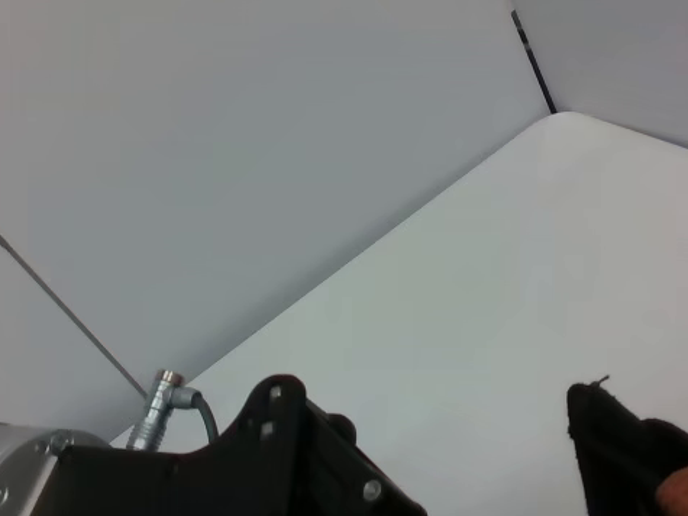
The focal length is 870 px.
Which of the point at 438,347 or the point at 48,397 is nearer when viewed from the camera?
the point at 438,347

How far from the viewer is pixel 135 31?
591 mm

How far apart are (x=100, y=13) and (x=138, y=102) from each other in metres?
0.06

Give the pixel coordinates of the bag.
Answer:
(624,468)

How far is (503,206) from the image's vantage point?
655mm

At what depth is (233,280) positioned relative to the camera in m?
0.69

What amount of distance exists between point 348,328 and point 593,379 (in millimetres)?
195

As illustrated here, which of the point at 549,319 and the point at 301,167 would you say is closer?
the point at 549,319

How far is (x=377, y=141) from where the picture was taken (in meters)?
0.69

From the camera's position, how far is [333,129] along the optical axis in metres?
0.68

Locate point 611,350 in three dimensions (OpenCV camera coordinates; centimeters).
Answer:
(15.0, 5.2, 49.9)

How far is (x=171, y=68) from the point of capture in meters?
0.61

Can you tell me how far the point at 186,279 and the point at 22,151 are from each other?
0.507ft

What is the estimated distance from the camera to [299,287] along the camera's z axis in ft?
2.35

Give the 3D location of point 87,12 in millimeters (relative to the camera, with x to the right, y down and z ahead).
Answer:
(-167, -160, 575)

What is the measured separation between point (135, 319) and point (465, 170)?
0.969ft

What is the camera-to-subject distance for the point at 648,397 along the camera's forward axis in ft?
1.52

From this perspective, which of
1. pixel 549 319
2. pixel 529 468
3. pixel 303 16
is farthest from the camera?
pixel 303 16
